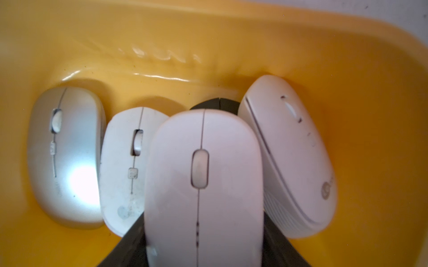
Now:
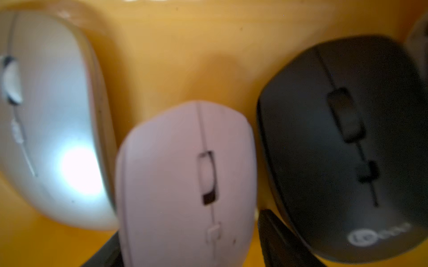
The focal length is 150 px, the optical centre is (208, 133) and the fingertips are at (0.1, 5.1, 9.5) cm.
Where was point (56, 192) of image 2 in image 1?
[65, 189]
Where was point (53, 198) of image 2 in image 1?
[61, 194]
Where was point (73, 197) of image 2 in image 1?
[75, 193]
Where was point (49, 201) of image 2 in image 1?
[57, 197]
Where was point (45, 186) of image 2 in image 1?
[59, 184]
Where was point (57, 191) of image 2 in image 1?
[65, 189]
